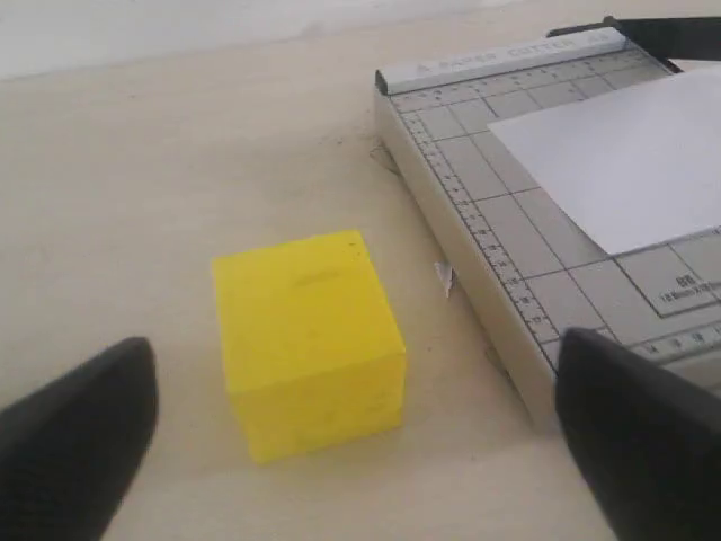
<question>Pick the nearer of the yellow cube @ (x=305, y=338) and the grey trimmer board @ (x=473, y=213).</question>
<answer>the yellow cube</answer>
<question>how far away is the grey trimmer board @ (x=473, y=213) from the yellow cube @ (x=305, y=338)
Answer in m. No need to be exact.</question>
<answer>0.11 metres</answer>
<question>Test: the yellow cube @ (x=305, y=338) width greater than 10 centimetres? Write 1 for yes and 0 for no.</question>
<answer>0</answer>
